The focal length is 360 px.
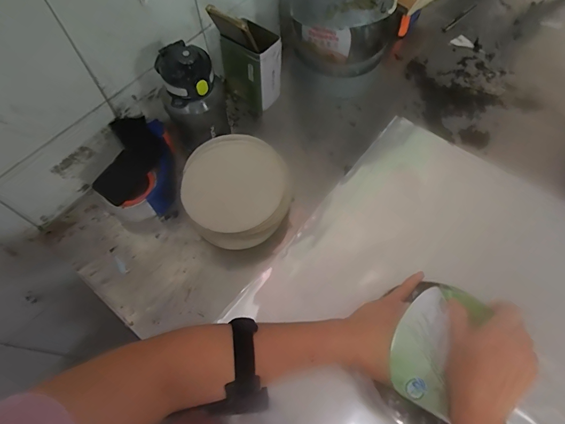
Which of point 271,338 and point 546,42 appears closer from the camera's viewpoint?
point 271,338

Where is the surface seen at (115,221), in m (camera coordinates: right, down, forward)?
(-0.269, 0.015, 0.577)

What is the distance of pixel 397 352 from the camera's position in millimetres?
387

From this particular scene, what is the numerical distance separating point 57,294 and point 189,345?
0.476 meters

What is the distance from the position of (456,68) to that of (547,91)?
0.567 ft

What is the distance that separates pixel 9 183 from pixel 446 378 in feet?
2.039

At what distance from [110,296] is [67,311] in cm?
29.3

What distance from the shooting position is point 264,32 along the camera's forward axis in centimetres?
61.9

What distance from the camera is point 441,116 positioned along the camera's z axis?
2.213ft

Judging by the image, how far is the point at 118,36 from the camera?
1.656 ft

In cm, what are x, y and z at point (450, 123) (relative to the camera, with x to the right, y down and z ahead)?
(31.3, -16.5, 66.7)

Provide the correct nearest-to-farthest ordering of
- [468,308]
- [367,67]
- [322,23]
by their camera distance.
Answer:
[468,308], [322,23], [367,67]

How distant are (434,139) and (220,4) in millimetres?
434

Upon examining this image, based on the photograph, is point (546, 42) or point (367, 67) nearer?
point (367, 67)

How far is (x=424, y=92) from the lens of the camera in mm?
702

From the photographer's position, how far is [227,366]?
0.361m

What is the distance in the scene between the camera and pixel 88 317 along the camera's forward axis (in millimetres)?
777

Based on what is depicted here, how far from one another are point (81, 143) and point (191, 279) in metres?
0.269

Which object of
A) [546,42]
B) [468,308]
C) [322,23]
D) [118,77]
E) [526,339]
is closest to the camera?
[526,339]

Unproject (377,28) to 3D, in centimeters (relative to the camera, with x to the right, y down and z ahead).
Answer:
(16.7, -32.3, 63.4)

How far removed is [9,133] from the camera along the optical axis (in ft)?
1.541

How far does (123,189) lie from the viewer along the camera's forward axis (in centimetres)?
54.2

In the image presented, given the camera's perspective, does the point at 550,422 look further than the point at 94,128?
No
